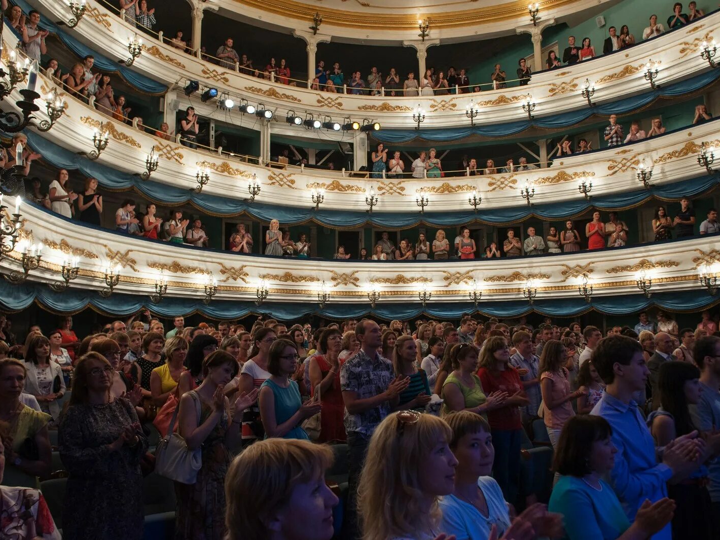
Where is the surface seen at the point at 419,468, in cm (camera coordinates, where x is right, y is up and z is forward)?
(21, -71, 205)

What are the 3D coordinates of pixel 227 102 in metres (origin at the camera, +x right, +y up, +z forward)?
(-3.92, 4.95, 17.04)

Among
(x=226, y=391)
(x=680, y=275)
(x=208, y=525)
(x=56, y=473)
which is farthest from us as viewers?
(x=680, y=275)

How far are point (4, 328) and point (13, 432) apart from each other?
6.99m

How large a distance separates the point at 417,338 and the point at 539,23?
15103 mm

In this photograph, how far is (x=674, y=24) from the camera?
1584 centimetres

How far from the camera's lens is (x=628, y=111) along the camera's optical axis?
16.7 metres

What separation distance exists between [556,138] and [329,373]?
689 inches

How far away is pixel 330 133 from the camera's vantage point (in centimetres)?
1986

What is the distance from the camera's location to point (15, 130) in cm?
425

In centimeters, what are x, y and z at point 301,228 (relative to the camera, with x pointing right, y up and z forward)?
(-199, 141, 1971)

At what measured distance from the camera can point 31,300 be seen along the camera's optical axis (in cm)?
998

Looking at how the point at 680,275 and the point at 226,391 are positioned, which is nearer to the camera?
the point at 226,391

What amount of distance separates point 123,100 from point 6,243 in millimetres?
7552

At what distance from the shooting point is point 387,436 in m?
2.12

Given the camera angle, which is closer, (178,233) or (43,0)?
(43,0)

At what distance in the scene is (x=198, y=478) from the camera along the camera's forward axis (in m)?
3.31

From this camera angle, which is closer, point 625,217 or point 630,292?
point 630,292

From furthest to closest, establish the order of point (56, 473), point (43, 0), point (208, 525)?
1. point (43, 0)
2. point (56, 473)
3. point (208, 525)

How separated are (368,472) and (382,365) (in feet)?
6.46

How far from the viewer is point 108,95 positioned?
1380 centimetres

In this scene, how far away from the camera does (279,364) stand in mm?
3781

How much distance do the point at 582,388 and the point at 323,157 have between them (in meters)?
17.5
